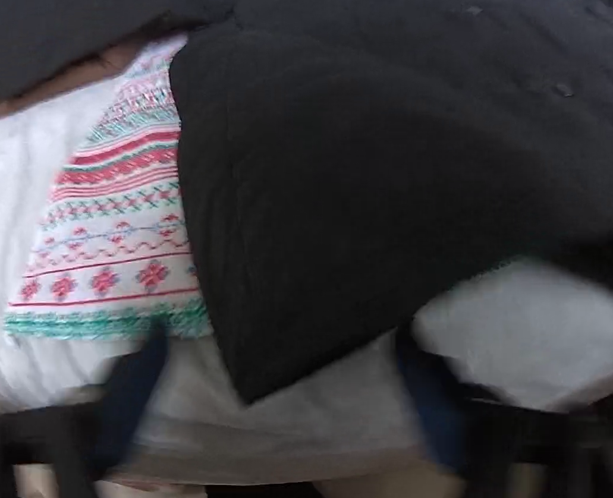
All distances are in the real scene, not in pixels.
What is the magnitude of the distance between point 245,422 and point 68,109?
1.258 feet

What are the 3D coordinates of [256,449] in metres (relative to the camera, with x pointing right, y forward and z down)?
(-0.017, 0.119, 0.074)

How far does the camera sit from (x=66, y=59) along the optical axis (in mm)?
308

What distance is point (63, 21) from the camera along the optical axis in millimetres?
292

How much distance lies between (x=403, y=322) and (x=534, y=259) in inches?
3.01

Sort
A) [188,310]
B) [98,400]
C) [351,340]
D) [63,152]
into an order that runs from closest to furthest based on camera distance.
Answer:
1. [98,400]
2. [351,340]
3. [188,310]
4. [63,152]

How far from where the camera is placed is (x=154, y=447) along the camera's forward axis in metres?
0.121

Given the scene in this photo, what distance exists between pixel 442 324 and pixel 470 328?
11mm

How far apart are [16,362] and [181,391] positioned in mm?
110

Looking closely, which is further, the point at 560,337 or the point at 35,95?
the point at 35,95

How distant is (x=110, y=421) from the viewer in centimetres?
6.5

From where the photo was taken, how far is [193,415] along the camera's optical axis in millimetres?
121

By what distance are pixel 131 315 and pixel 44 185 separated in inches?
7.47

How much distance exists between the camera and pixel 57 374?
13.7cm

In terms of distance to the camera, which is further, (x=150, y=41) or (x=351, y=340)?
(x=150, y=41)

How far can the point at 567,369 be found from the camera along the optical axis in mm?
108

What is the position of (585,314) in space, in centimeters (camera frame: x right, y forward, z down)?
(11.6, 11.7, 2.8)

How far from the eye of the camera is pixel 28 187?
243 mm

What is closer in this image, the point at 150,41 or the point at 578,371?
the point at 578,371

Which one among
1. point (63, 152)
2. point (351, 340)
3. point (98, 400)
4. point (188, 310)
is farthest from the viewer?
point (63, 152)

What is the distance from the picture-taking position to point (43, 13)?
277mm

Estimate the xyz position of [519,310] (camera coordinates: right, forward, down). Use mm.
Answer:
(84, 124, 25)

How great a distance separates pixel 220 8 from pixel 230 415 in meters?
0.420
